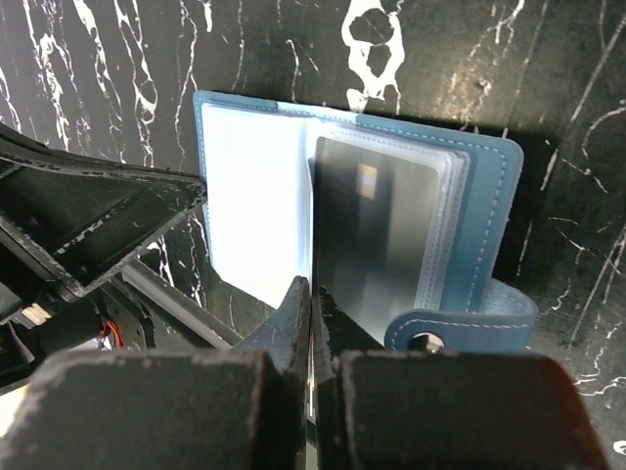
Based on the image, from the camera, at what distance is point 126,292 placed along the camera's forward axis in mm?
349

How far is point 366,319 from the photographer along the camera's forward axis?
161 mm

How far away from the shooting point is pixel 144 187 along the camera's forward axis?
0.194 meters

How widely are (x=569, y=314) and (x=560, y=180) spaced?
0.140 feet

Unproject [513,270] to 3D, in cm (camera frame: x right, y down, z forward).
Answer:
(6.5, 1.0, 12.6)

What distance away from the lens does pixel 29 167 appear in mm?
168

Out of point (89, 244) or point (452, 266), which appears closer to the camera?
point (452, 266)

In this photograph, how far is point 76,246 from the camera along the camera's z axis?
7.26 inches

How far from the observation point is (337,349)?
8.1 centimetres

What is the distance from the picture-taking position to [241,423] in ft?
0.103

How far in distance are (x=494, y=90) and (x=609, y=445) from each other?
0.392 feet

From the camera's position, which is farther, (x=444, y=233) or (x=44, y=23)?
(x=44, y=23)

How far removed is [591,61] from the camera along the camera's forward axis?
0.317 feet

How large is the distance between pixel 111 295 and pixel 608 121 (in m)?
0.382

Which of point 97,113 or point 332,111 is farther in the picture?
point 97,113

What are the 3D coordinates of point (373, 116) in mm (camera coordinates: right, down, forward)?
(20, -44, 137)

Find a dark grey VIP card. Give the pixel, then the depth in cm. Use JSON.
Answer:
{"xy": [377, 235], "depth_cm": 14.3}

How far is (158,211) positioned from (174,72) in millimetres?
76
